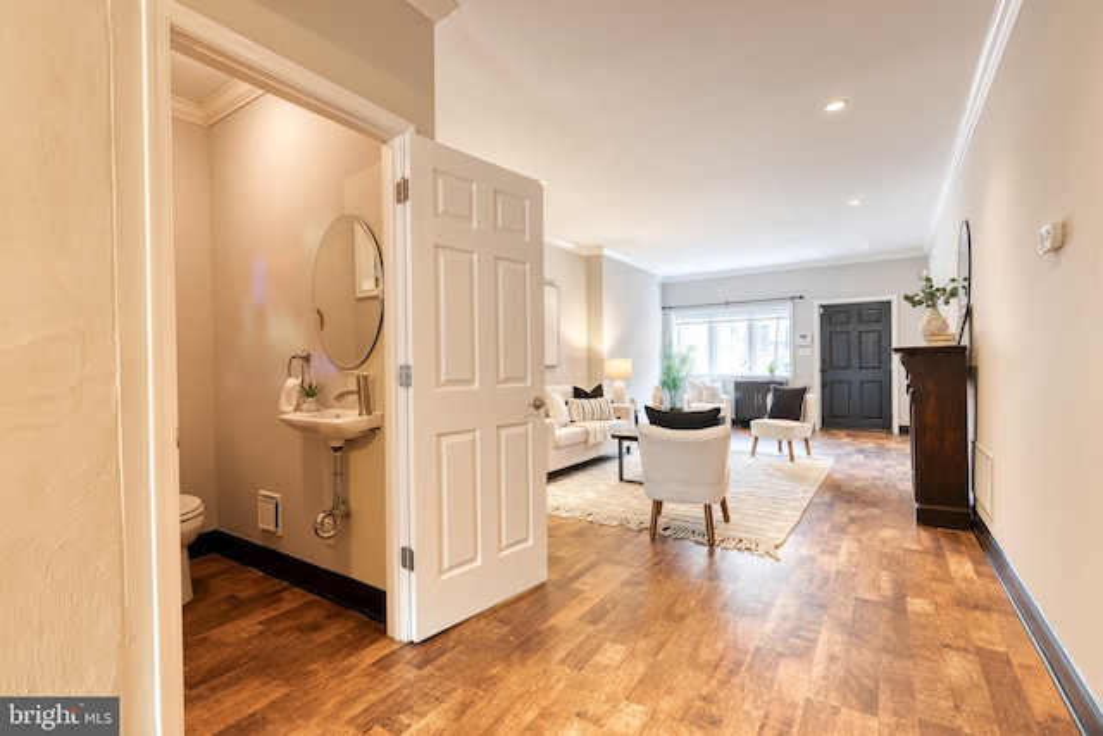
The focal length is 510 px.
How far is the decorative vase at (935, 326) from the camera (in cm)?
356.4
